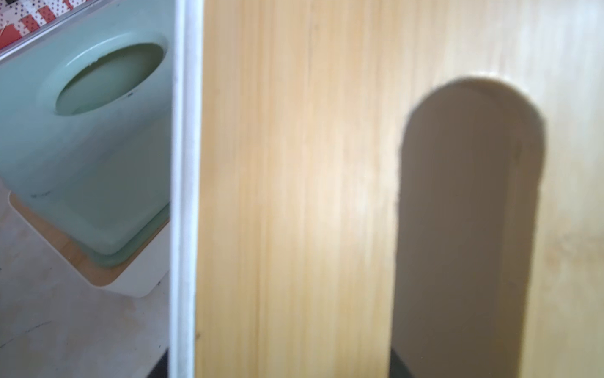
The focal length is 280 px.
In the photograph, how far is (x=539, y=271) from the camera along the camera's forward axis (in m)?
0.075

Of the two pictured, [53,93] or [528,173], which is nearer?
[528,173]

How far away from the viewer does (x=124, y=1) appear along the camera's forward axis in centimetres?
20.9

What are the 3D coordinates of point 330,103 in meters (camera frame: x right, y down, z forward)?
(0.006, -0.017, 0.062)

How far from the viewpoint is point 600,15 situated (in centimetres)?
6.6

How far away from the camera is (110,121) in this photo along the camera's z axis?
0.166m

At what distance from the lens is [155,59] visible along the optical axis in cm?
20.9

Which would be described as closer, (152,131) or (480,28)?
(480,28)

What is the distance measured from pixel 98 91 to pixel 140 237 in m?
0.112

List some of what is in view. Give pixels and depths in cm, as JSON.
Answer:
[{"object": "wood-lidded tissue box", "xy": [305, 183], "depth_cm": 6.2}]

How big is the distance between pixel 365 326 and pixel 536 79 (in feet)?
0.208

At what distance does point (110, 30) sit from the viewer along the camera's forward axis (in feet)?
0.642

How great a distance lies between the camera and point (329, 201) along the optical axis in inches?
2.50

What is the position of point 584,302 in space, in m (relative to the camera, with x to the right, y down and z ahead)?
(0.069, 0.026, 0.079)

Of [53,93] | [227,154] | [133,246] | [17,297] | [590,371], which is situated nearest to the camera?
[227,154]

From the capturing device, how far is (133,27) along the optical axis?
0.659 ft

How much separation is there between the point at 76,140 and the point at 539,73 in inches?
8.20

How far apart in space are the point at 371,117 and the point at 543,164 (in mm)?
42
